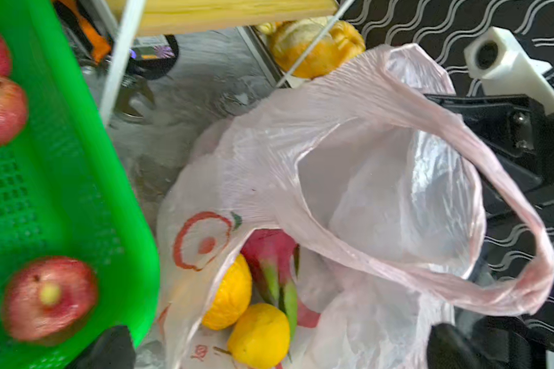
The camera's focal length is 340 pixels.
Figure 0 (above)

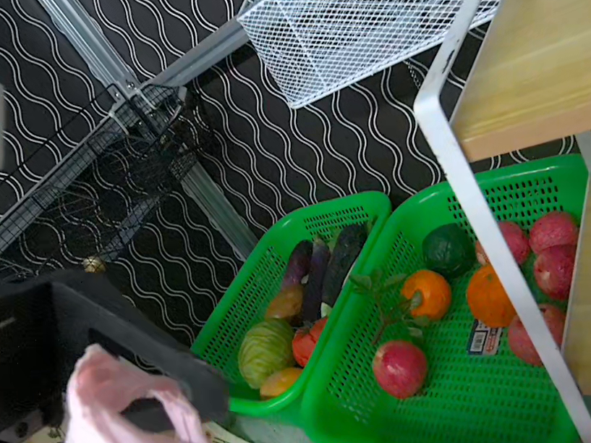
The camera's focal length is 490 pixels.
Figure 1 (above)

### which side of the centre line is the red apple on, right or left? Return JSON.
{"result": "right"}

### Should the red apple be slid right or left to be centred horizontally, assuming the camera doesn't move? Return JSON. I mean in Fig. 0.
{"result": "right"}

